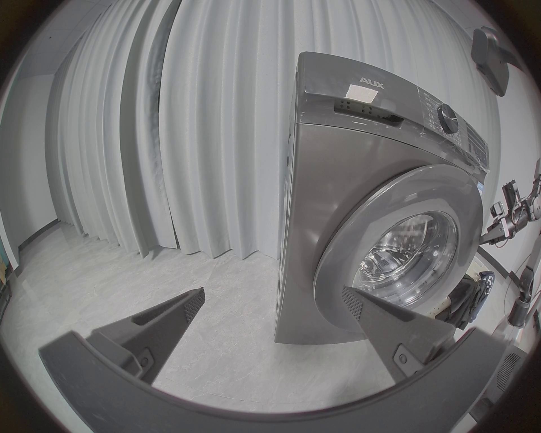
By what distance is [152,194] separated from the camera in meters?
0.761

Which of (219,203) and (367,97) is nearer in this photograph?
(367,97)

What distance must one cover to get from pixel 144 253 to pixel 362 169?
1.175 meters

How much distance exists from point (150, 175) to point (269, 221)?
2.519ft

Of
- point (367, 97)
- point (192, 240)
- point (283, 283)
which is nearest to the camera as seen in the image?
point (367, 97)

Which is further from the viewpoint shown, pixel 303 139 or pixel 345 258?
pixel 345 258

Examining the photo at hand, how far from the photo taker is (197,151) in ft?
2.197

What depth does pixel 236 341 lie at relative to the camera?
0.475 metres

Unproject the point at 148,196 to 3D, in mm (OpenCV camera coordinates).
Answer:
(-781, -124, 773)

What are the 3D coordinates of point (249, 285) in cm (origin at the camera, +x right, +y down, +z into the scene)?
(-11.4, 37.9, 75.9)

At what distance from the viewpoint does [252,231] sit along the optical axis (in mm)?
919

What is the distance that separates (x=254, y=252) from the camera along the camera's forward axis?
1013 mm

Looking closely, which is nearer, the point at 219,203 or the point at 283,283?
the point at 283,283

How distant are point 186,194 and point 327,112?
86.3 centimetres

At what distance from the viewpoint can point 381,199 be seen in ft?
0.602

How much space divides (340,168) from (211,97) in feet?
2.576

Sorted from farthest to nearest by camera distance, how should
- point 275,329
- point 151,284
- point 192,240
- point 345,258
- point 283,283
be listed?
point 192,240 → point 151,284 → point 275,329 → point 283,283 → point 345,258

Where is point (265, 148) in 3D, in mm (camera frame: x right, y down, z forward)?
(-23, -340, 700)

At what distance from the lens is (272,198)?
783mm

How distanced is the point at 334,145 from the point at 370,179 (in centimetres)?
8.2

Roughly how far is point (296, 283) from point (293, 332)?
0.261 meters

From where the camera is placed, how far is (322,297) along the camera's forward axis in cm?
27.7

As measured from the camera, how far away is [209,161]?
2.387ft
